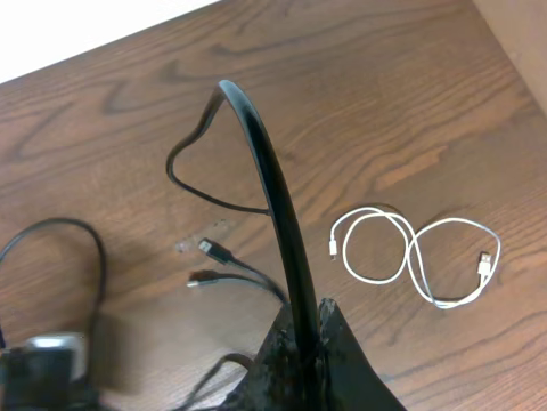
How far is the point at (417, 187) from where the picture was taken? Answer: 486 mm
From where the camera stands, is the point at (198, 277) or the point at (362, 365) closer? Answer: The point at (362, 365)
Kindly provide the distance between the point at (184, 130) and the point at (198, 277). Answer: 197 mm
Tell me the distance between the camera and the point at (114, 337). Answer: 458 mm
Camera-to-point at (184, 130) range? Answer: 509 mm
